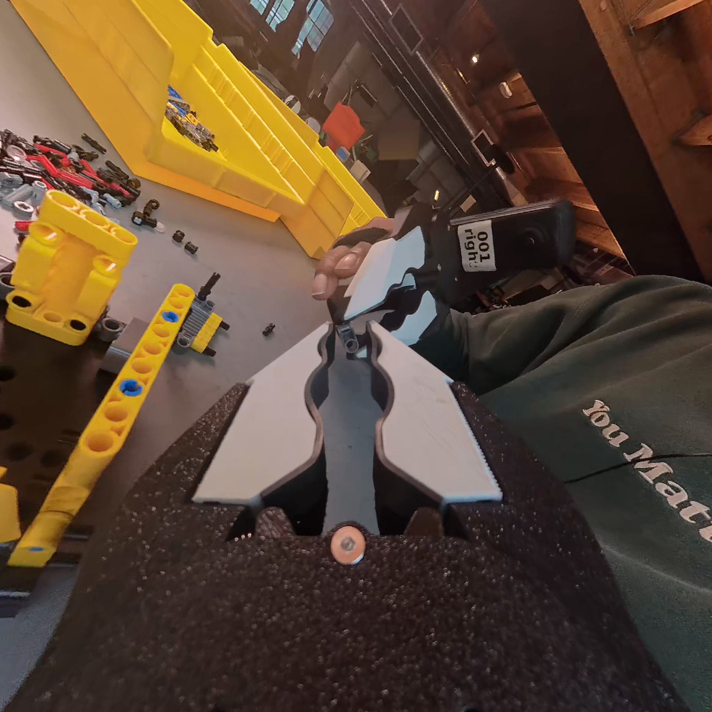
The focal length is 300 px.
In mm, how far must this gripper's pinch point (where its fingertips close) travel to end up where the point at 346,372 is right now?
167

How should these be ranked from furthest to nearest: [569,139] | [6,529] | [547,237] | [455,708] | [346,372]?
1. [569,139]
2. [346,372]
3. [547,237]
4. [6,529]
5. [455,708]

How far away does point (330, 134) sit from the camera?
2.682m

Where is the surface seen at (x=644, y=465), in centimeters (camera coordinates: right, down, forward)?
(19.5, 7.4, 20.2)

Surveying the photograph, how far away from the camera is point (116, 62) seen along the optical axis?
237 millimetres

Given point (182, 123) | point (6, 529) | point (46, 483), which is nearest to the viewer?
point (6, 529)

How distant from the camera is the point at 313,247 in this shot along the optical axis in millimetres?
438

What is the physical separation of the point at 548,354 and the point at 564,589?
0.364 meters

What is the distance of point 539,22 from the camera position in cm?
276.9

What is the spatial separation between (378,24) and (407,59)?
1.852 feet

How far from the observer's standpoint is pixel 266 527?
0.058 metres

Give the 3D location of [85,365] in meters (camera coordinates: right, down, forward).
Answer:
(-0.109, 0.004, 0.120)

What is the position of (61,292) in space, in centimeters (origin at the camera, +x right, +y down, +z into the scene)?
(-11.0, -2.3, 11.1)

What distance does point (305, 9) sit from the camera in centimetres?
362.4

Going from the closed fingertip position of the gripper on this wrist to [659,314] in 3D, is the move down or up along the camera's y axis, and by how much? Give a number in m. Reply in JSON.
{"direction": "up", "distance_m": 0.025}

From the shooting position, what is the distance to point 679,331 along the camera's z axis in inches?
10.21

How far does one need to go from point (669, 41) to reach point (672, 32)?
0.195ft

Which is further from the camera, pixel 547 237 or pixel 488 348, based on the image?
pixel 488 348

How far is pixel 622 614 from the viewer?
4.8 cm

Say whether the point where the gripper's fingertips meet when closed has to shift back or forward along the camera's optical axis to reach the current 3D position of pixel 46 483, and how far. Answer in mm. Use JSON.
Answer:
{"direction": "back", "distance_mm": 60}

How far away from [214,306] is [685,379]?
367mm

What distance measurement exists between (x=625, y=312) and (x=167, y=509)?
40.2 centimetres

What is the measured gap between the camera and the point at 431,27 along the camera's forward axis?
163.94 inches

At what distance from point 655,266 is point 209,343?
17.892ft

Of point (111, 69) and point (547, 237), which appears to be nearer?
point (547, 237)

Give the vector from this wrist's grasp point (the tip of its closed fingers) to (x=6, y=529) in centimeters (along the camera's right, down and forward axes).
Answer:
(-8.1, 5.5, -8.3)

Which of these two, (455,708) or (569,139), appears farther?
(569,139)
